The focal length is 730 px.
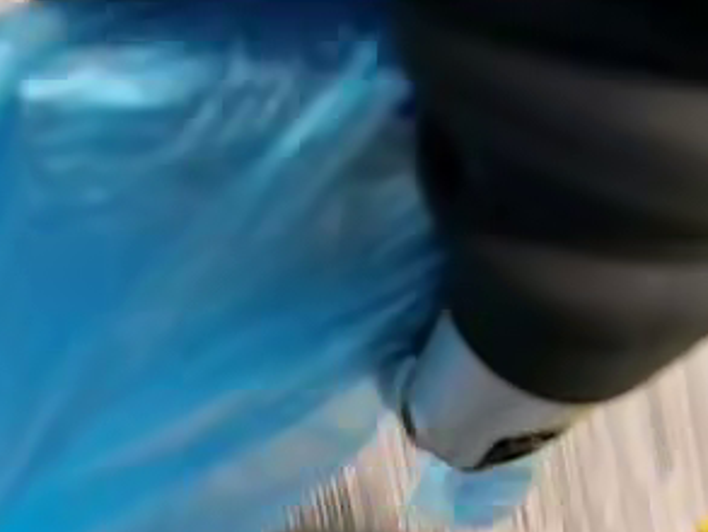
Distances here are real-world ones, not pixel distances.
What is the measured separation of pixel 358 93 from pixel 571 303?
3.3 cm

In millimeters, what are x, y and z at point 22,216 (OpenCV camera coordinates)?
(-35, -5, 80)

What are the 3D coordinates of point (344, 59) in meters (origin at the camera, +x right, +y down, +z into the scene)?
(-0.001, -0.021, 0.079)

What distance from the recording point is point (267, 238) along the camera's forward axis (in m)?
0.08

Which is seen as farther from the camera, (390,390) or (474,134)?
(390,390)

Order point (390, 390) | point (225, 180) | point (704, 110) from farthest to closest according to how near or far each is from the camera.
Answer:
1. point (390, 390)
2. point (225, 180)
3. point (704, 110)

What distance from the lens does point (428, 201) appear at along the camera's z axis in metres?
0.07

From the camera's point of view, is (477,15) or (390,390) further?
(390,390)

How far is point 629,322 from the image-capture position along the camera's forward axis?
0.06 m

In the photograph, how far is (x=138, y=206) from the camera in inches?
3.18

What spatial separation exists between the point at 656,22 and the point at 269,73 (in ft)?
0.13

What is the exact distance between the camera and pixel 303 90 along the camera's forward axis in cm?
7.9

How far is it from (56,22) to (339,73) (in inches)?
1.15

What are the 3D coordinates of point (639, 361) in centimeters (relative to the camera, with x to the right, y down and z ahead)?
(2.7, 0.9, 6.8)

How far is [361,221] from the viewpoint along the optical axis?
8.5 centimetres

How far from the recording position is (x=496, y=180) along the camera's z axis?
59 mm

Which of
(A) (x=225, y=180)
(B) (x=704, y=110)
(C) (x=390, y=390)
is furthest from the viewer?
(C) (x=390, y=390)

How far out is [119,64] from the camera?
0.08m

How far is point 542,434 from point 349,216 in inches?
1.52

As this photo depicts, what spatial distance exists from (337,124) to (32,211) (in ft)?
0.11

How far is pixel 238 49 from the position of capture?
0.08 meters
